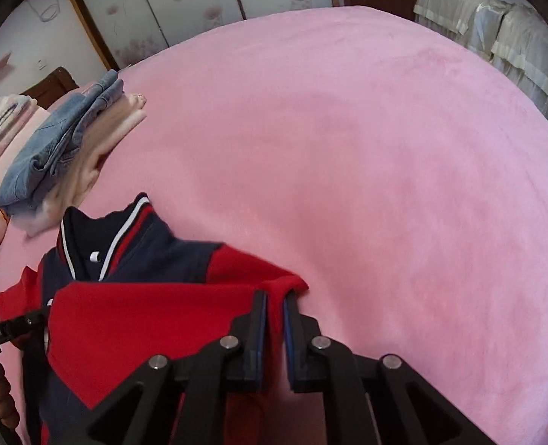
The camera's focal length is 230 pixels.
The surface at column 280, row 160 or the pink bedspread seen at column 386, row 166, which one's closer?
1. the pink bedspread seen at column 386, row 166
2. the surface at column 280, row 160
1
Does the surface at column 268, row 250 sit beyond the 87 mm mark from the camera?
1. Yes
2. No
1
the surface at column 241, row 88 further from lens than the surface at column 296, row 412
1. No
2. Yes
2
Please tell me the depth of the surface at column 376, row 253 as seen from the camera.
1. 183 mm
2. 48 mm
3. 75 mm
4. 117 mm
4
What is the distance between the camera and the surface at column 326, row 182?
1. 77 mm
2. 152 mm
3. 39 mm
2
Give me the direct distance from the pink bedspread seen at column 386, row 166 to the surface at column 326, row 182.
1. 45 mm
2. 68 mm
1
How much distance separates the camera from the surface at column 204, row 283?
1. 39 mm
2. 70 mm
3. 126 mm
3
